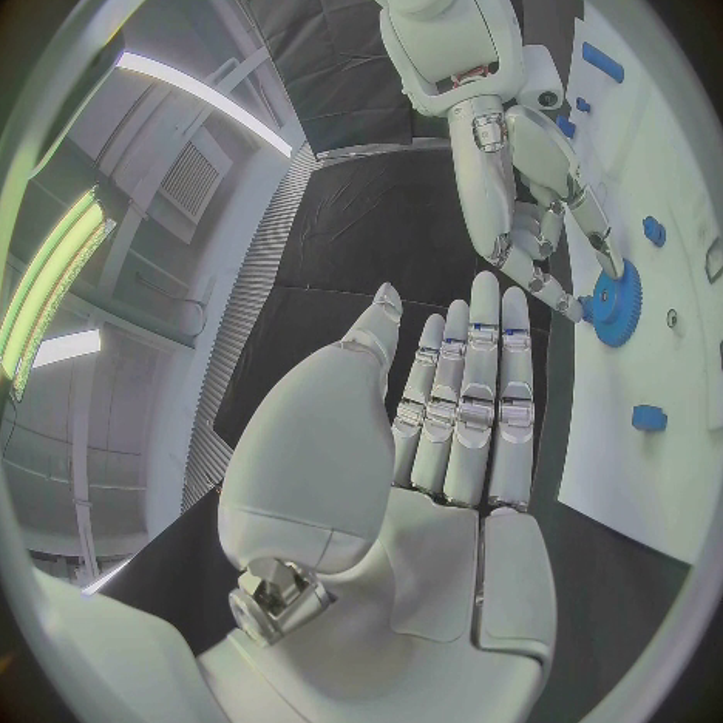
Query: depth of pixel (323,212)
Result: 39.8 in
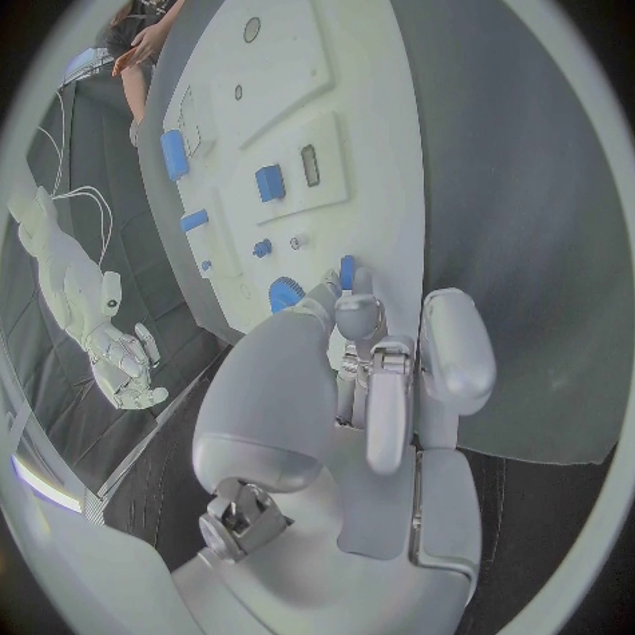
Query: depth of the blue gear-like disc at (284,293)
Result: 7.9 in
